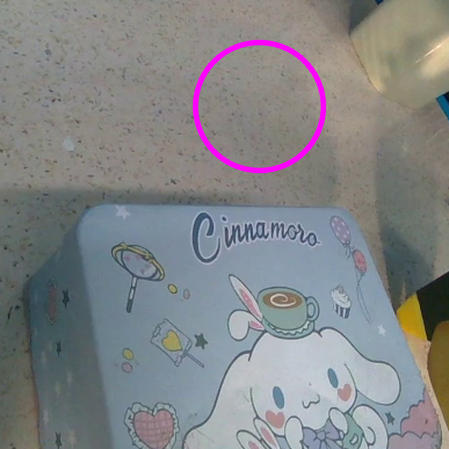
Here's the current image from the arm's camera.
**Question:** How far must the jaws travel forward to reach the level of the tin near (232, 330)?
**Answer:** 65 mm

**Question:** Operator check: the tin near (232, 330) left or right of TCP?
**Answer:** right

